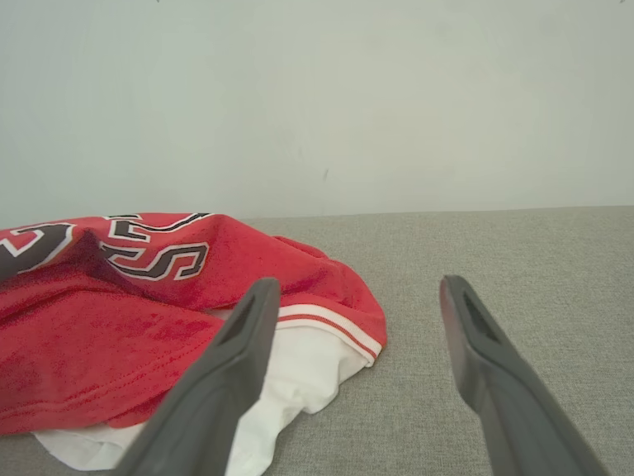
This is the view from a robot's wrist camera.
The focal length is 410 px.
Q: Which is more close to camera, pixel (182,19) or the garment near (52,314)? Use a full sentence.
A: When pixel (182,19) and the garment near (52,314) are compared by distance to the camera, the closer is the garment near (52,314).
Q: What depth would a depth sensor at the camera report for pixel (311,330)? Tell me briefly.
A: The picture puts pixel (311,330) at a depth of 0.243 meters.
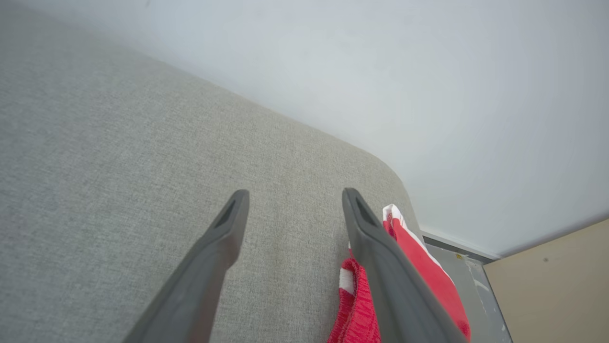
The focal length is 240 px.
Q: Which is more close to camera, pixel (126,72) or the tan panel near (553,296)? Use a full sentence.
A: When pixel (126,72) and the tan panel near (553,296) are compared by distance to the camera, the closer is pixel (126,72).
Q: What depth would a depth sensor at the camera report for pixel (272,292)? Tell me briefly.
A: The picture puts pixel (272,292) at a depth of 0.161 meters.
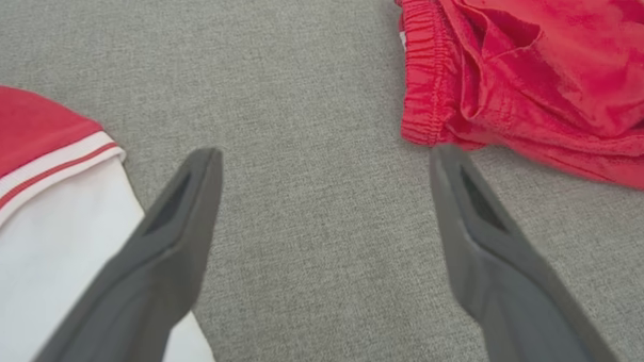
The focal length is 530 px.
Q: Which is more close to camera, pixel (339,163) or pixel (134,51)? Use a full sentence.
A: When pixel (339,163) and pixel (134,51) are compared by distance to the camera, the closer is pixel (339,163).
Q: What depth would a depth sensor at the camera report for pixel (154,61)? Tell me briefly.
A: The picture puts pixel (154,61) at a depth of 0.275 meters.
